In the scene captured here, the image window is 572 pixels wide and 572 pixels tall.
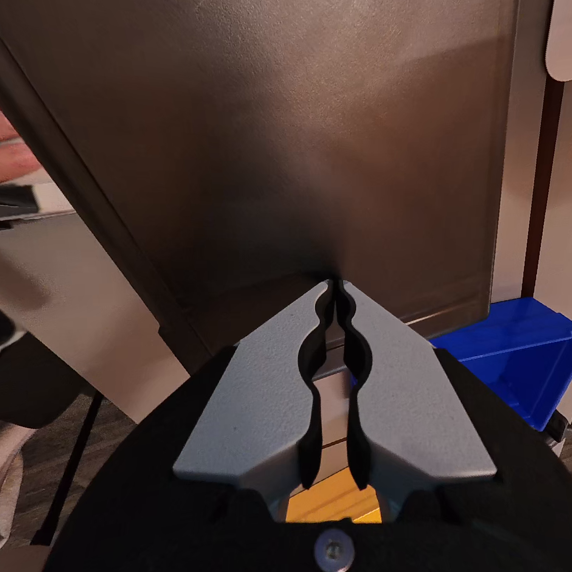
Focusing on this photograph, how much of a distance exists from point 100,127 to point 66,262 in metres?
0.295

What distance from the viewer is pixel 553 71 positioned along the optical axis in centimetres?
30.6

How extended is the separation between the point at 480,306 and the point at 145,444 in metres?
0.170

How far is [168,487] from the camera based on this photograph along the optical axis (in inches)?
2.45

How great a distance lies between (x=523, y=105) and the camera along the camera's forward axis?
324mm

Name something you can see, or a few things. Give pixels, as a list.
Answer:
- blue bin (513, 359)

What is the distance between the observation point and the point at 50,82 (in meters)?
0.109

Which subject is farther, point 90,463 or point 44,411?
point 90,463

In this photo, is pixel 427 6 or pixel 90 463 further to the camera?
pixel 90 463

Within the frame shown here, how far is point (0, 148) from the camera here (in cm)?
22.3

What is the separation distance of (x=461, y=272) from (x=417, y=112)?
7.8 centimetres

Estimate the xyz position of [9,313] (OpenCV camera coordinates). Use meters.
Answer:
(-0.272, 0.032, 0.389)

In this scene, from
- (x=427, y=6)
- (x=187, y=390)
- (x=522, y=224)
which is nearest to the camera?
(x=187, y=390)

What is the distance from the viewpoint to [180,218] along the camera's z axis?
0.132m

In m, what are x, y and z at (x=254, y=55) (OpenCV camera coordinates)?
(-0.008, -0.067, 0.109)

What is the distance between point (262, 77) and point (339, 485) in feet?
2.335

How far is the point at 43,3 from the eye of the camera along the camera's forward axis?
101mm

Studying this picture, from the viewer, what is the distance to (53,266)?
0.368 metres
